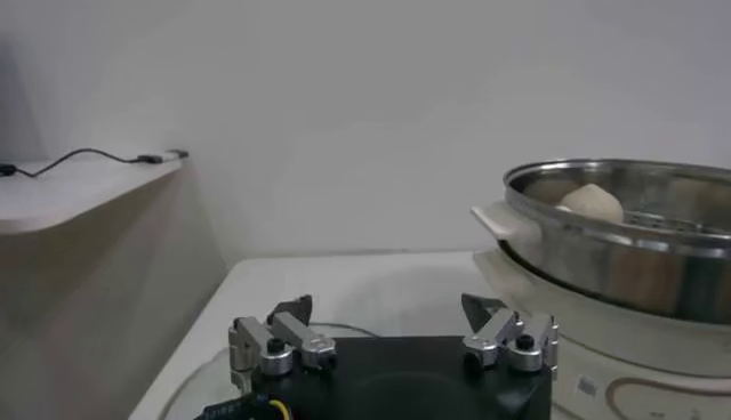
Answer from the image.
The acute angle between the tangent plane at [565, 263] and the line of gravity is 1 degree.
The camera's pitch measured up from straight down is 71 degrees.
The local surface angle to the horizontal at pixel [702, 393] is 83 degrees.
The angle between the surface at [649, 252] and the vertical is 4 degrees.
